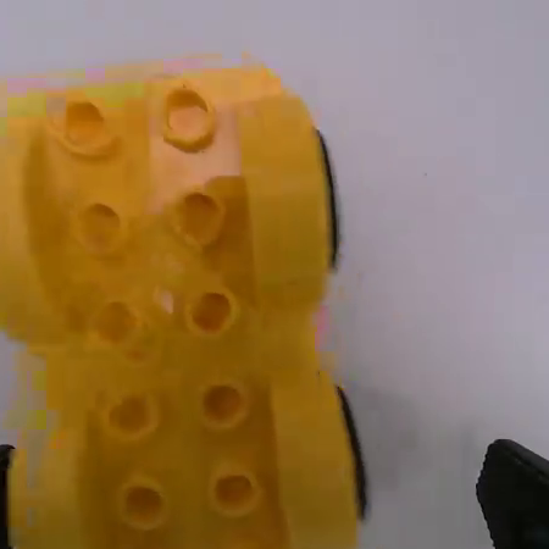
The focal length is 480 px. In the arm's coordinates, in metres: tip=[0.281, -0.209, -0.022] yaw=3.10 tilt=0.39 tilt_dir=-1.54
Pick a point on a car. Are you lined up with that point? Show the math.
Car: pixel (170, 391)
Going straight down, the gripper lands at: (254, 470)
Error right in the picture: about -0.014 m
Error up in the picture: about 0.020 m
Picture right, in the arm's axes = (cos(yaw), sin(yaw)) = (cos(3.10), sin(3.10)) = (-0.999, 0.042)
Picture up, in the arm's axes = (-sin(yaw), cos(yaw)) = (-0.042, -0.999)
Move = error right * picture right + error up * picture up = -0.014 * (-0.999, 0.042) + 0.020 * (-0.042, -0.999) = (0.013, -0.021) m
New position = tip + move = (0.281, -0.209) + (0.013, -0.021) = (0.294, -0.230) m
Length of the move = sqrt(0.013^2 + (-0.021)^2) = 0.025 m
Lined up (within 0.02 m)? 0.025 >= 0.02, so no
